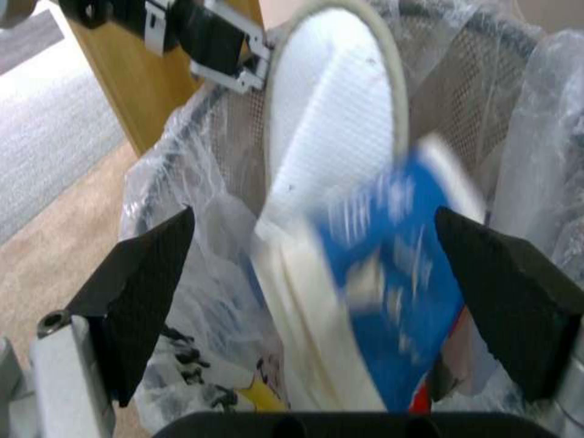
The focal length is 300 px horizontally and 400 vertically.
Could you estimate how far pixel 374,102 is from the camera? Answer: About 132 millimeters.
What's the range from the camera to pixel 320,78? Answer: About 140 millimeters.
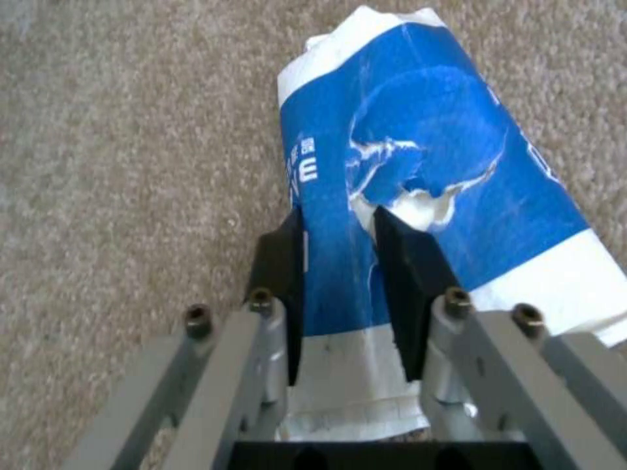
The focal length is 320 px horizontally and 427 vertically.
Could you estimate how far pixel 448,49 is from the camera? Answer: About 151 millimeters.
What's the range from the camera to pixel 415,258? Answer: About 97 millimeters.
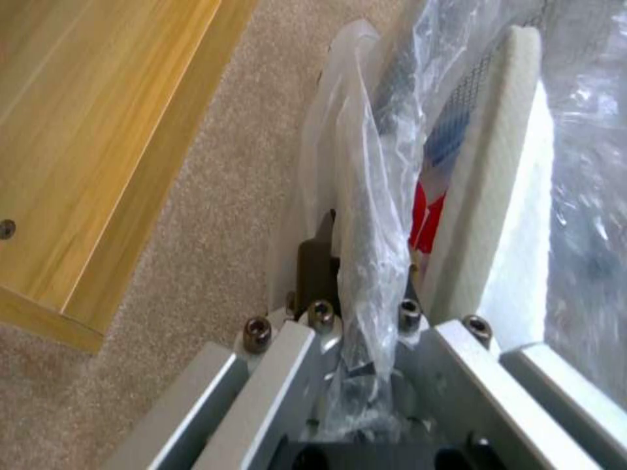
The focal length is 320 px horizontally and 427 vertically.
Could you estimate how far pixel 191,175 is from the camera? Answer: About 373 millimeters.
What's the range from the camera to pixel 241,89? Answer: About 417 millimeters.
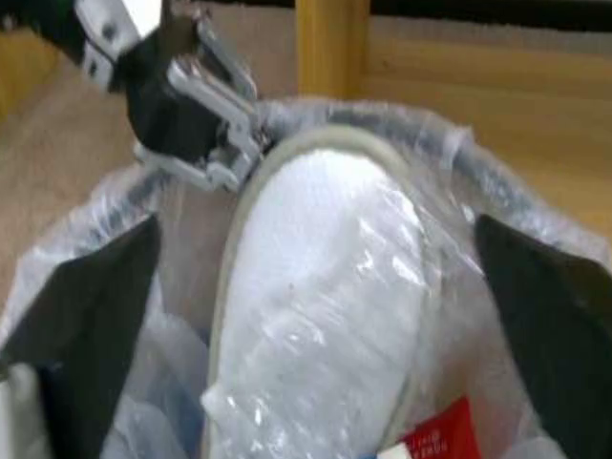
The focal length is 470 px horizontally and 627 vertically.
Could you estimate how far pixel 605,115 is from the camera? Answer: About 640 millimeters.
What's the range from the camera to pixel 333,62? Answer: About 457 millimeters.
